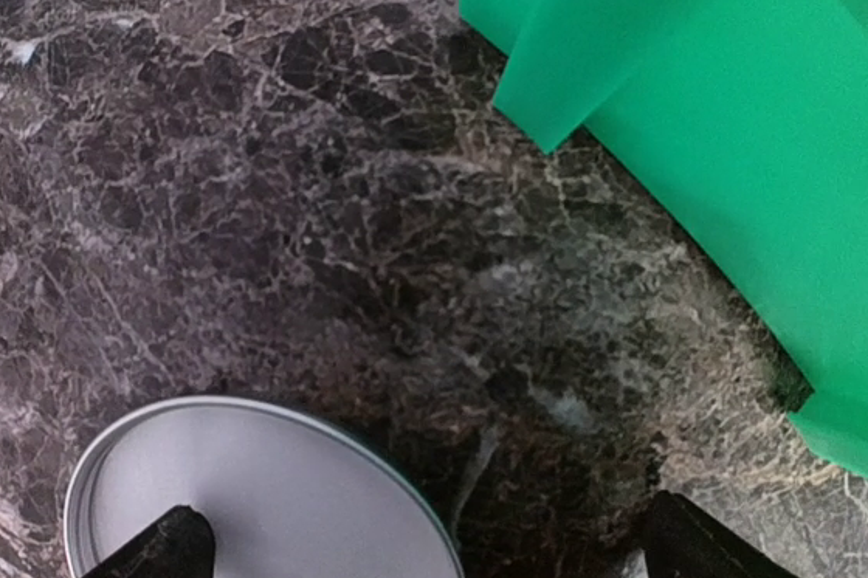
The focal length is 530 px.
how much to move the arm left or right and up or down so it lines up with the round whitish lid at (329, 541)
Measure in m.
Left 0.02 metres / down 0.00 metres
